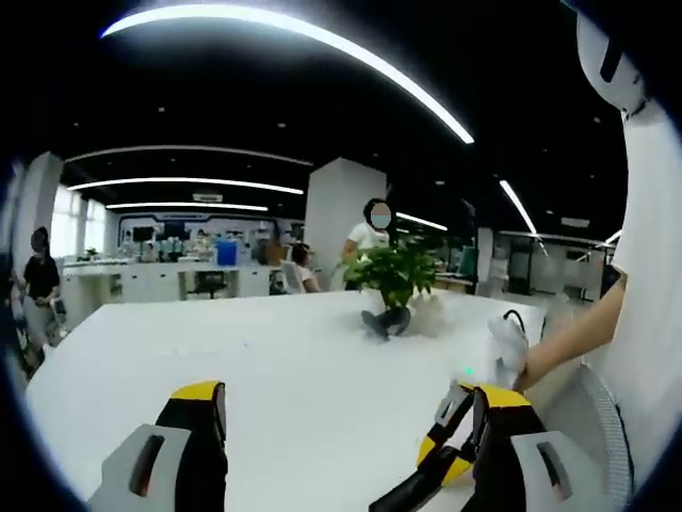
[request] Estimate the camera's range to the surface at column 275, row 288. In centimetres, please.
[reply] 281 centimetres
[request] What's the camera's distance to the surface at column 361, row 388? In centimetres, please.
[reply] 41 centimetres
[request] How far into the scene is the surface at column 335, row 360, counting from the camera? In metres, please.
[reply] 0.53 metres
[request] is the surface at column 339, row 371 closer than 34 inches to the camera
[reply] yes
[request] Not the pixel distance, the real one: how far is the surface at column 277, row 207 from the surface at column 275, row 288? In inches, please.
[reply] 96 inches
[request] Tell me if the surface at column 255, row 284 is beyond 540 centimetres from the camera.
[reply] no
